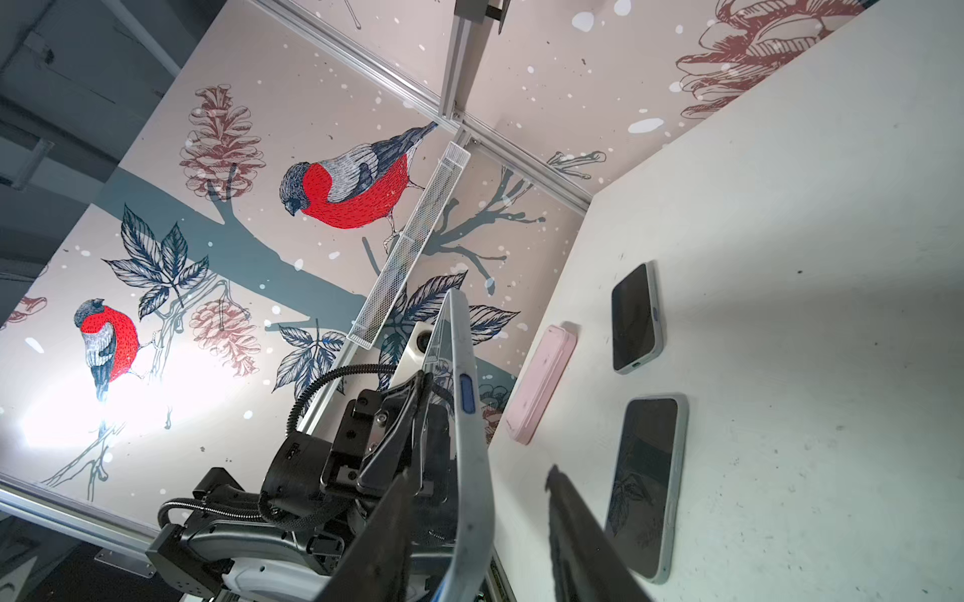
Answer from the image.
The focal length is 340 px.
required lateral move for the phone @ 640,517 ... right
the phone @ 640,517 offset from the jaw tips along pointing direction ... 13.4 cm
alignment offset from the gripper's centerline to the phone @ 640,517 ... right 14.8 cm, down 22.2 cm
